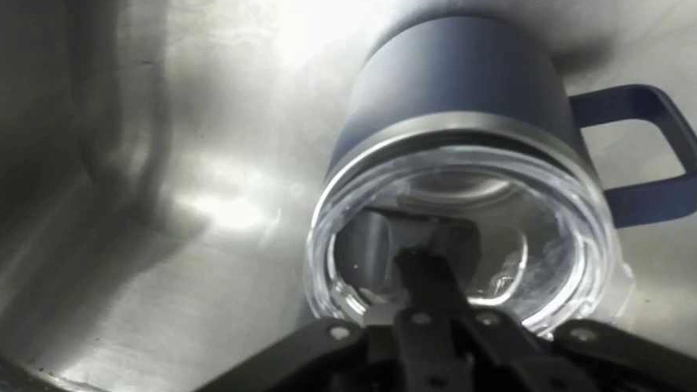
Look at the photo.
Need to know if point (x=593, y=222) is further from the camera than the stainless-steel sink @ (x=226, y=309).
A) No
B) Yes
A
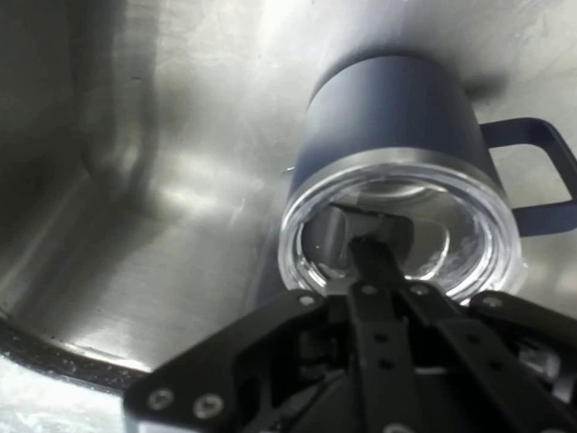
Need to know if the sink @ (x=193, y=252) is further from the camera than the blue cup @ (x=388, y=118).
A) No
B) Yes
B
